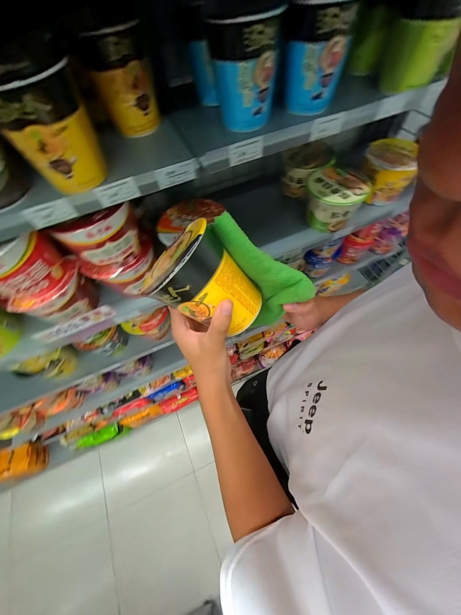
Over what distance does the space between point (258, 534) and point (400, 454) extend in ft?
0.623

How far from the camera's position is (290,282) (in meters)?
0.263

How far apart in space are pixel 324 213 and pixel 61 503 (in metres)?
2.219

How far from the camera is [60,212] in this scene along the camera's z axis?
305mm

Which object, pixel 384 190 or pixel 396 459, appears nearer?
pixel 396 459

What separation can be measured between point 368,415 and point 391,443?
0.022 metres

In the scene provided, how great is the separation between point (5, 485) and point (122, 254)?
5.729 feet

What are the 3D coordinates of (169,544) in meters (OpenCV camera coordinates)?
(-0.303, 1.176, 1.138)

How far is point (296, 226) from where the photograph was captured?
26.21 inches

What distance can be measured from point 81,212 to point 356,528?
41.9 cm

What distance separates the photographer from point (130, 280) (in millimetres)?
463

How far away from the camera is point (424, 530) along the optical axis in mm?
103

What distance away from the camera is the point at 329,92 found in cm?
35.1

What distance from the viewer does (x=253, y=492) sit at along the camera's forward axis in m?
0.290

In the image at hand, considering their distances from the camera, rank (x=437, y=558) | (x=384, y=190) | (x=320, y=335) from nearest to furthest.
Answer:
1. (x=437, y=558)
2. (x=320, y=335)
3. (x=384, y=190)

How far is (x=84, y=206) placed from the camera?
31.2 centimetres

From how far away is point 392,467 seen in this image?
0.425ft

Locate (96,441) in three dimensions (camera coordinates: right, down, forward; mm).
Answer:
(-702, 699, 1196)

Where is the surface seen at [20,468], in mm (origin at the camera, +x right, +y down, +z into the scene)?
(-1034, 792, 1126)

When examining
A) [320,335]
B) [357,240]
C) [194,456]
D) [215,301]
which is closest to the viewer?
[215,301]

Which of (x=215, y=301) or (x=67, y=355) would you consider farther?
(x=67, y=355)

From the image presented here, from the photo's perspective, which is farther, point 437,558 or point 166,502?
point 166,502

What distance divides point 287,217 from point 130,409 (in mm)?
1071
